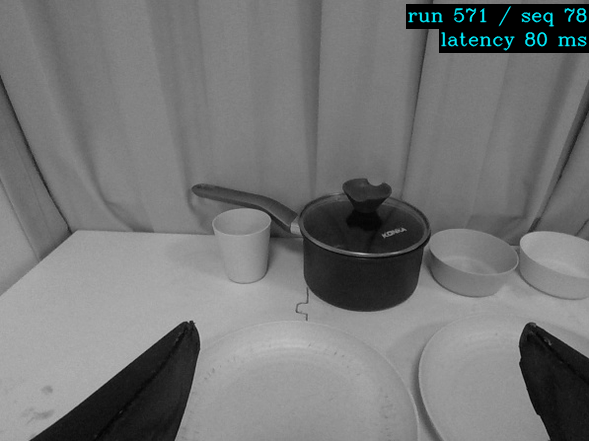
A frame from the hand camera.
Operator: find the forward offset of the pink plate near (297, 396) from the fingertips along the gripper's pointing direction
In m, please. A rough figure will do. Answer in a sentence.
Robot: Depth-wise, along the approach, the pink plate near (297, 396) lies in front of the fingers by 0.18 meters.
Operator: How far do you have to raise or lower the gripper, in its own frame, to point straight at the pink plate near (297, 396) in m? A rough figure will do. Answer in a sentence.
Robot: In the tool frame, the up-or-down offset from the tool line to the pink plate near (297, 396) is 0.25 meters down.
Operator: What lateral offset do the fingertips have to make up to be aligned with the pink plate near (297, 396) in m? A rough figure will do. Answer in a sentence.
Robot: Seen from the wrist camera, the pink plate near (297, 396) is offset from the fingertips by 0.03 meters to the left.
